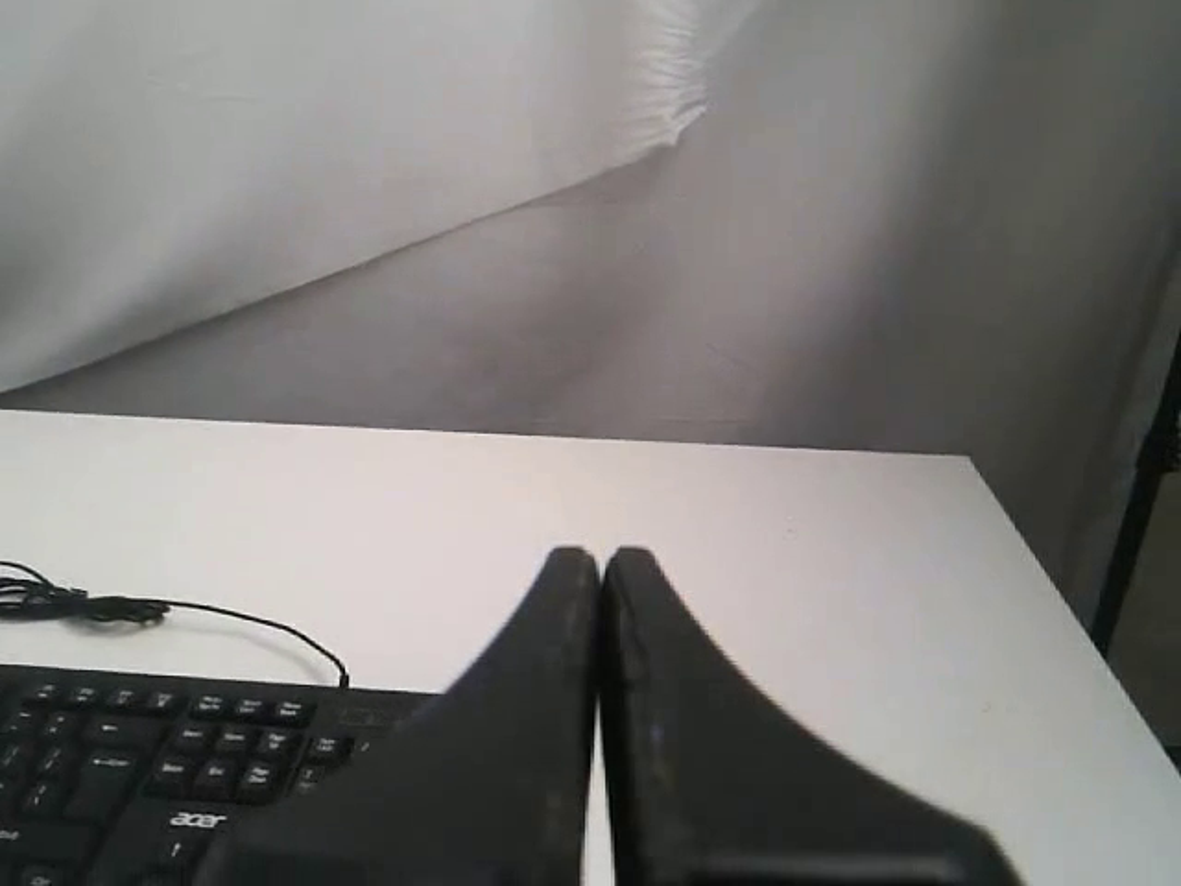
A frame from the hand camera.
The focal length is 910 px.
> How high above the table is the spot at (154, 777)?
about 2.2 centimetres
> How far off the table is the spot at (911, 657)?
about 0.0 centimetres
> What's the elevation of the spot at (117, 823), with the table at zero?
about 2.0 centimetres
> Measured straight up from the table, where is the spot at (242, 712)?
about 2.4 centimetres
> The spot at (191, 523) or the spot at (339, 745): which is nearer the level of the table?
the spot at (191, 523)
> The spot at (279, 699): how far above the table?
about 2.2 centimetres
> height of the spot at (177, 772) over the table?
about 2.3 centimetres
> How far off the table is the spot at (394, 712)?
about 2.2 centimetres
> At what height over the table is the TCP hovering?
about 27.2 centimetres
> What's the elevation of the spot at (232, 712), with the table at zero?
about 2.3 centimetres
